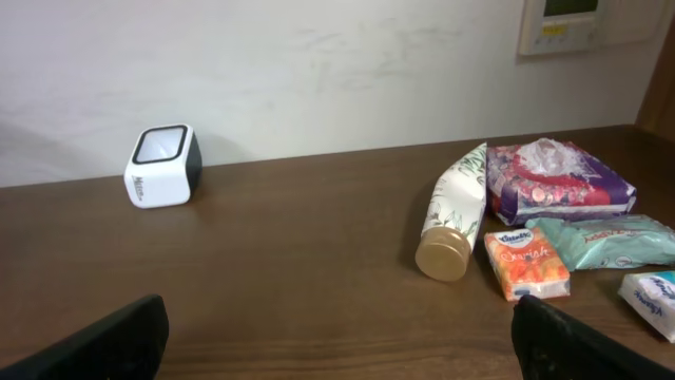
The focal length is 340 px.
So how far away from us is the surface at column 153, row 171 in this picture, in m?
0.489 m
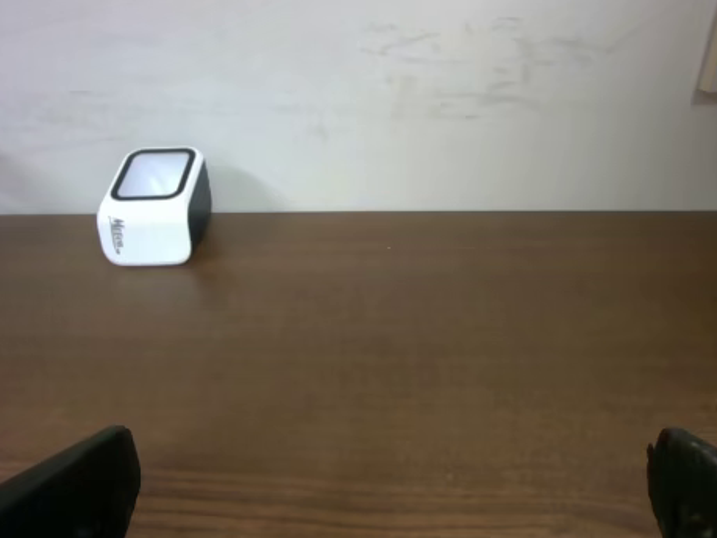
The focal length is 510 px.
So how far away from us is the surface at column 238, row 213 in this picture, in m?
0.645 m
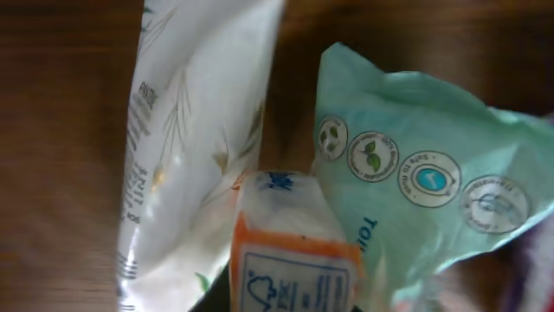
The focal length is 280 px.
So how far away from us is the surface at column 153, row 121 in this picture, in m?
0.110 m
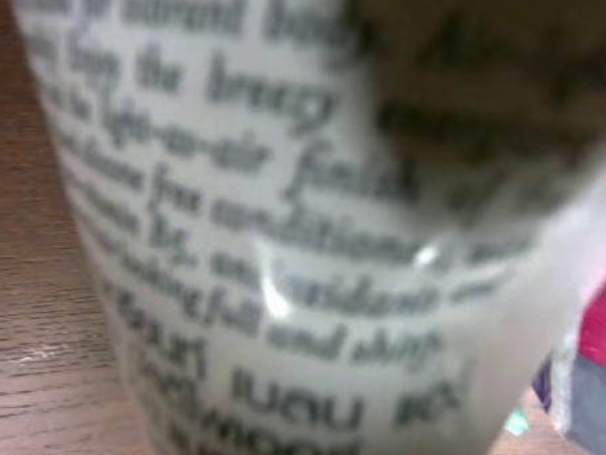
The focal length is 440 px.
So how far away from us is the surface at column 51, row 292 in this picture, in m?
0.142 m
